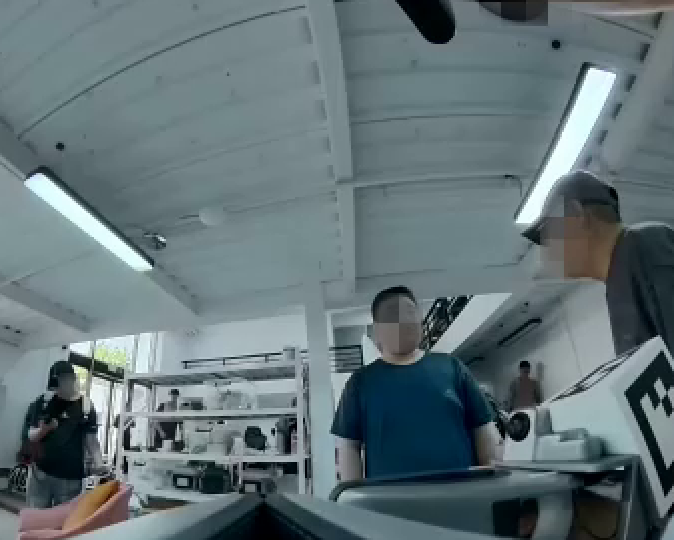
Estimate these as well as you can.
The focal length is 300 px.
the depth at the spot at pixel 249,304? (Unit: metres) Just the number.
3.48

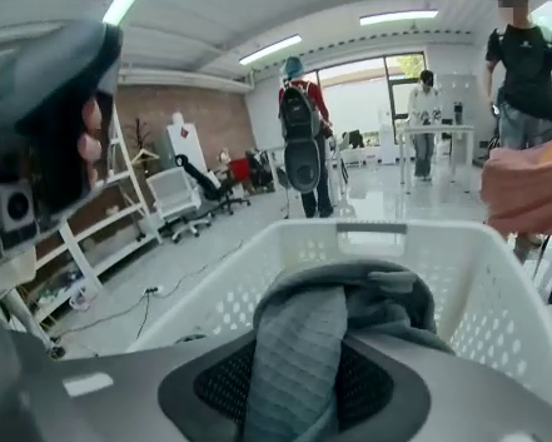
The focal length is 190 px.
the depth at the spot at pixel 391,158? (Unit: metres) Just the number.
3.73

